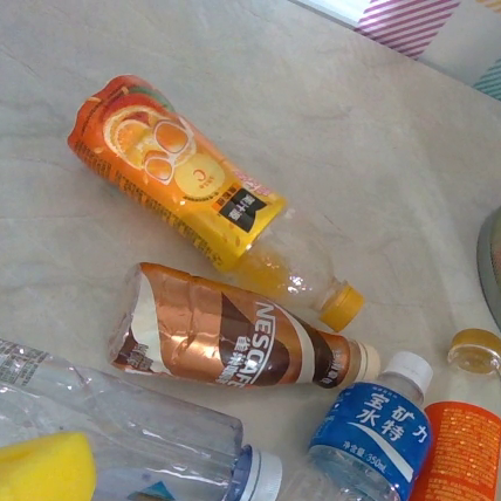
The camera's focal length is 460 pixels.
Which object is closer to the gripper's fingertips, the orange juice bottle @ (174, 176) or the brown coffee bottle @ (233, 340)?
The brown coffee bottle.
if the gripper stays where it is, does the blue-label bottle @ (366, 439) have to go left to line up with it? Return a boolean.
True
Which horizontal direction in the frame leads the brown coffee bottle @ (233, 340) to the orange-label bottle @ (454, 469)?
Right.
